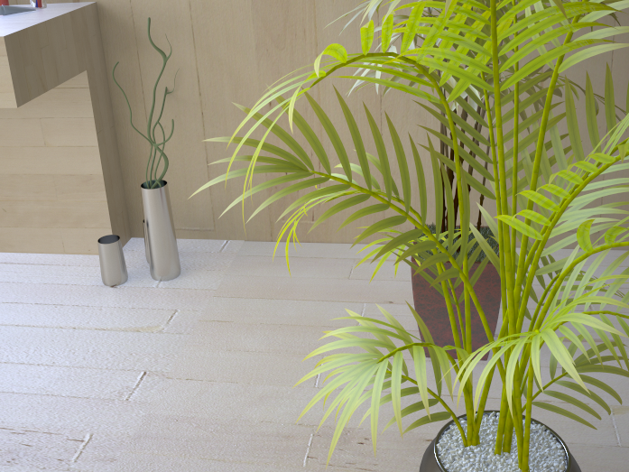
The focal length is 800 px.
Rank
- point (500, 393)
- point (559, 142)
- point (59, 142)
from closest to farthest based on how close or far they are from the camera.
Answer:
point (559, 142) < point (500, 393) < point (59, 142)

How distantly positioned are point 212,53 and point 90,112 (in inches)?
15.8

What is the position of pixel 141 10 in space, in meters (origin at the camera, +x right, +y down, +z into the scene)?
(-0.51, -0.67, 2.30)

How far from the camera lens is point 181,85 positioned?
2.38 m

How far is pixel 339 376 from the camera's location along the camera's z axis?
1.14 meters

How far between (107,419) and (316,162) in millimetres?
1009

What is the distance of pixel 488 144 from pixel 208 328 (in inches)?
42.7

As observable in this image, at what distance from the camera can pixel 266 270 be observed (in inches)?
93.5

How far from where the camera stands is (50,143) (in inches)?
94.1

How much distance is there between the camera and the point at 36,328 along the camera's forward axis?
2138mm

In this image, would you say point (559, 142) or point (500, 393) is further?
point (500, 393)

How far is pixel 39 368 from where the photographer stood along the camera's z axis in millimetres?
1961

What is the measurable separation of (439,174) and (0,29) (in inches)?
52.7

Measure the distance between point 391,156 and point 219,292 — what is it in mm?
643

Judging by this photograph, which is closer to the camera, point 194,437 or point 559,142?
point 559,142

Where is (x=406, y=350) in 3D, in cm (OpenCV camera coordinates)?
(22, 27, 195)

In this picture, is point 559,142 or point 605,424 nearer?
point 559,142

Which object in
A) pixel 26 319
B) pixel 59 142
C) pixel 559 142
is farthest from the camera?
pixel 59 142

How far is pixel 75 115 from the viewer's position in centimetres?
234

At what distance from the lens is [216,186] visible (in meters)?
2.51

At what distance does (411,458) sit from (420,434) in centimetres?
7

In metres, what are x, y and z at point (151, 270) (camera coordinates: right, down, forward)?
(-0.48, 0.10, 2.35)

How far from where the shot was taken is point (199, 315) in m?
2.16
